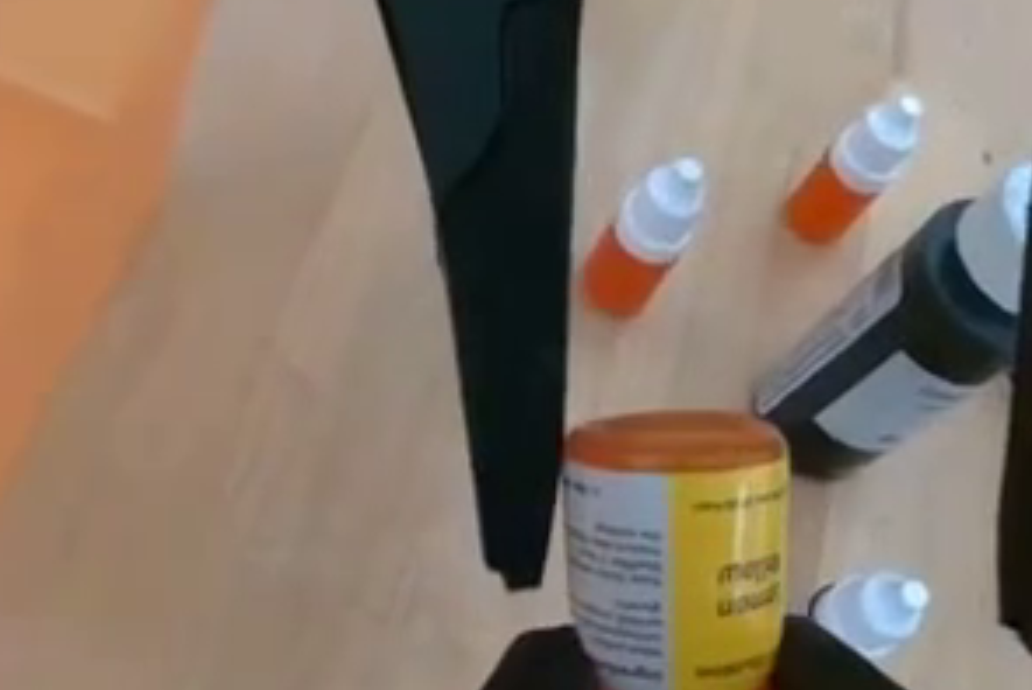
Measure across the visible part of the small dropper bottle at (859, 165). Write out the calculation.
True size ≈ 4.9 cm
Endpoints: (796, 234), (918, 103)
Size in the image = √((918 − 796)² + (234 − 103)²) = 179 px
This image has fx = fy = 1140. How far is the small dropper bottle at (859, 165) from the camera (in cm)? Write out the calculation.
Distance from the camera = focal length × true size ÷ size in the image = 1140 × 4.9 ÷ 179 = 31.2 cm
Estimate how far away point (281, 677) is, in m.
0.225
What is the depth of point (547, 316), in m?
0.089
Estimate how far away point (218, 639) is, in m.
0.224
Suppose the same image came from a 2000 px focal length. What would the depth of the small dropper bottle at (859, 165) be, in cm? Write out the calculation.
Distance from the camera = focal length × true size ÷ size in the image = 2000 × 4.9 ÷ 179 = 54.7 cm
